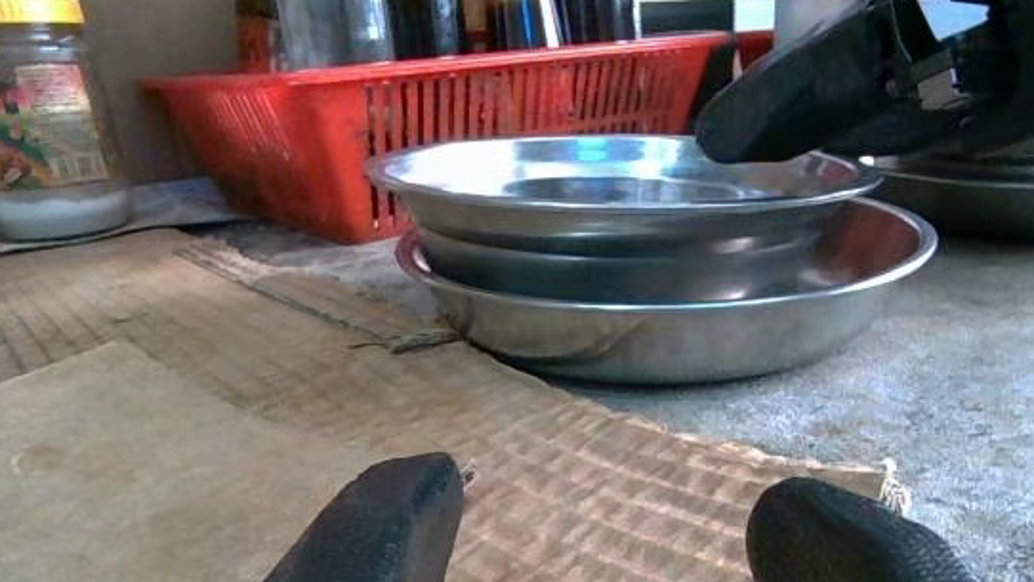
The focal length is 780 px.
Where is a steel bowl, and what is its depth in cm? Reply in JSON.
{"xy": [563, 174], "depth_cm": 30.0}
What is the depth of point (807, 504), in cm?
9.3
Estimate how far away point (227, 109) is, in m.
0.400
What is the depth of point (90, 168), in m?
0.415
